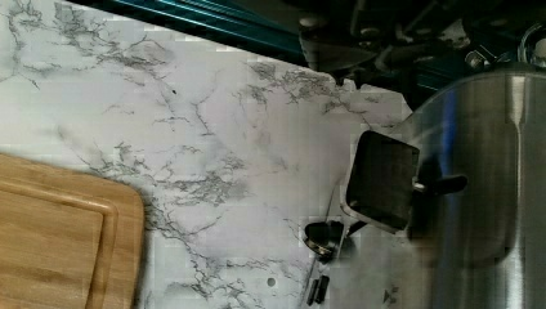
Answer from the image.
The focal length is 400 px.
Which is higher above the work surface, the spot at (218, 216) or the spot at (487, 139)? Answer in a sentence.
It's the spot at (487, 139).
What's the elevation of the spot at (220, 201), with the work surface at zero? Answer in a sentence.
Its height is 0.0cm.
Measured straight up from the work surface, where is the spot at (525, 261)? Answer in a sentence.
Its height is 18.1cm.
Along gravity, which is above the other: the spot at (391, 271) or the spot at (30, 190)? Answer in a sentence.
It's the spot at (391, 271).
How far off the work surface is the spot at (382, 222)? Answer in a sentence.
It's 15.3cm up.
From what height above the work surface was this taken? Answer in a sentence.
The camera is at 29.1cm.
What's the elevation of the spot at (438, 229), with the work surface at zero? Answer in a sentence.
It's 16.0cm up.
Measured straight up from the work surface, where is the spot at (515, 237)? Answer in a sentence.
Its height is 18.0cm.
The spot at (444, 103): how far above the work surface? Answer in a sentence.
It's 15.7cm up.
